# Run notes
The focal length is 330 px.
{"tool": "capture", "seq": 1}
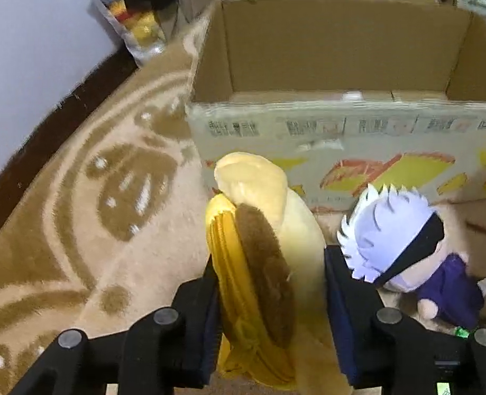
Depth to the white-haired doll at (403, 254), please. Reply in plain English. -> About 171 mm from the camera.
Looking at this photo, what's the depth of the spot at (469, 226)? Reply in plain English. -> The spot at (469, 226) sits about 218 mm away.
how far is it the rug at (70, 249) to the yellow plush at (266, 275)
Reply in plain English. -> Straight line: 227 mm.
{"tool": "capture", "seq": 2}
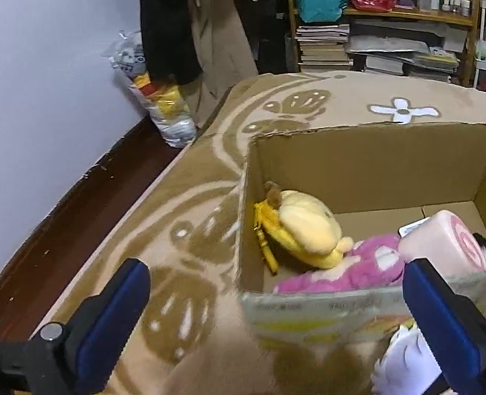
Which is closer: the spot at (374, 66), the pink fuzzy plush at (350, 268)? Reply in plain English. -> I'd say the pink fuzzy plush at (350, 268).
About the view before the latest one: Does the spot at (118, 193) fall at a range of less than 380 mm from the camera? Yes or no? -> Yes.
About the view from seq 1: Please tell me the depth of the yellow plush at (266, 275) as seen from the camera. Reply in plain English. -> I'd estimate 93 mm.
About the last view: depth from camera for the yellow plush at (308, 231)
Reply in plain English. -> 214 mm or so.
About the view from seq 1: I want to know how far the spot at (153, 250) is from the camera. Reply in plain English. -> Roughly 237 mm.
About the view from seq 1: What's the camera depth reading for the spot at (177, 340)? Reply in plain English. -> I'd say 75 mm.
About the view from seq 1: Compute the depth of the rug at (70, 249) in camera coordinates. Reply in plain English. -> Looks like 255 mm.
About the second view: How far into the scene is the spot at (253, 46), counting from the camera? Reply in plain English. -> The camera is 1132 mm from the spot at (253, 46).
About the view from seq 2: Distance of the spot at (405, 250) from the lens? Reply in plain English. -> Its depth is about 233 mm.
